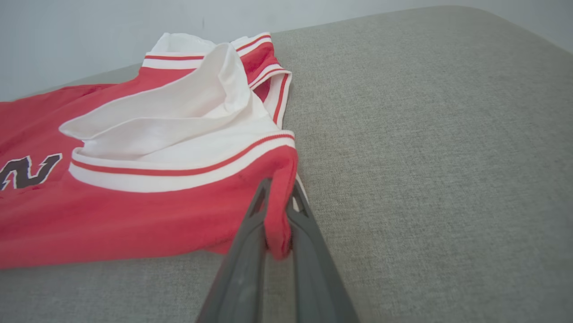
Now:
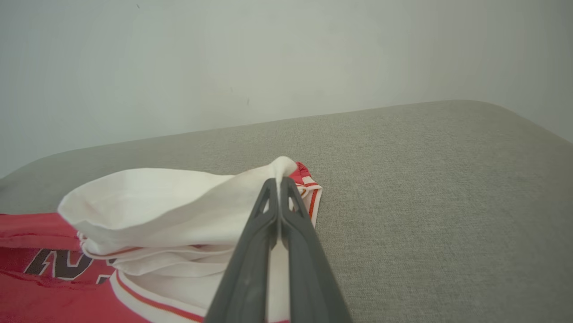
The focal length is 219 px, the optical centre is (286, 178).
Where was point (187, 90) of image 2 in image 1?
[126, 13]
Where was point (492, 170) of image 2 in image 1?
[472, 70]
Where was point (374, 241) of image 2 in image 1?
[337, 152]
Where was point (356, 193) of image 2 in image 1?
[320, 104]
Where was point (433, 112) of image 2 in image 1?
[413, 17]
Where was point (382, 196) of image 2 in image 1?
[349, 104]
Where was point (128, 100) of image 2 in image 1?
[57, 33]
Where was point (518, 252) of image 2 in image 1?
[495, 151]
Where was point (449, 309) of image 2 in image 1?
[416, 213]
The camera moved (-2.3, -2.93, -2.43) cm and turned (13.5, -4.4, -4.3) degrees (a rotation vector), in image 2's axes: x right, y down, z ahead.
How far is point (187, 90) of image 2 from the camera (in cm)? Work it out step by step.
Same point in image 1: (126, 13)
Lens distortion: too large to triangulate
Estimated depth: about 55.3 cm
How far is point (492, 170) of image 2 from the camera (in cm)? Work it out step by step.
Same point in image 1: (472, 70)
Lens distortion: too large to triangulate
Estimated depth: about 21.0 cm
